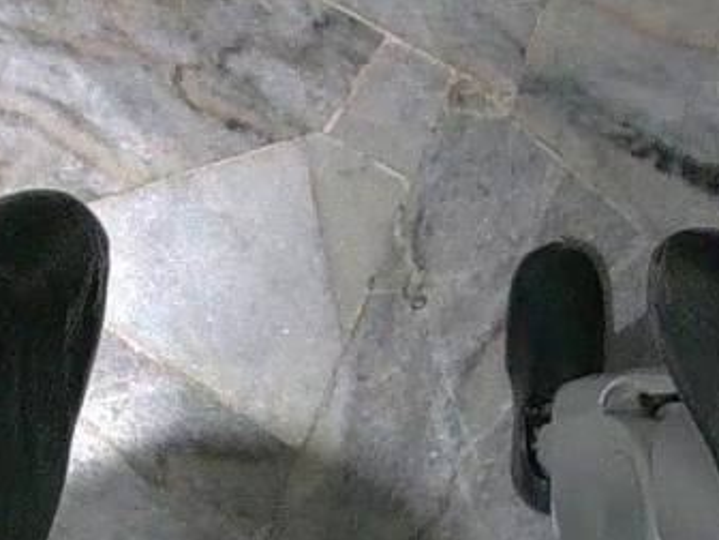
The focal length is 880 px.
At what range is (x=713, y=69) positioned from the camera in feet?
2.06

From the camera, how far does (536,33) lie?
0.63m

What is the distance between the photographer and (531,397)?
0.60 m

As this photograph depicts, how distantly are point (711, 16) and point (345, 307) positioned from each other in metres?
0.34

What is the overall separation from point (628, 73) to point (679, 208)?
0.344 feet

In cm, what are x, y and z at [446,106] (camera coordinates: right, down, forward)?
(6.4, -12.2, 64.2)

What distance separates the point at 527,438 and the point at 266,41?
34.6cm

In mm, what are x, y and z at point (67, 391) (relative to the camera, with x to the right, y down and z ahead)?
(-30, 12, 89)

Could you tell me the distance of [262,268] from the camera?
0.66m

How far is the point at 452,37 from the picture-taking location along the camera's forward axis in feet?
2.09

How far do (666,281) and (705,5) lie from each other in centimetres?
59.9

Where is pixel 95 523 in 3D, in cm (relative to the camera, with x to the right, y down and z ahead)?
(-20.6, 19.6, 68.2)

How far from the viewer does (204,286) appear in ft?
2.17

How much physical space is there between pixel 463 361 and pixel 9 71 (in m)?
0.42

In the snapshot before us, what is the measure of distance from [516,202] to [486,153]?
0.139 feet

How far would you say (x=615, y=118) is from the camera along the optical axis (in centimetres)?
63.4

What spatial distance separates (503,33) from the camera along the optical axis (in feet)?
2.08

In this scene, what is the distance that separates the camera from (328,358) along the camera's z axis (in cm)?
65.6
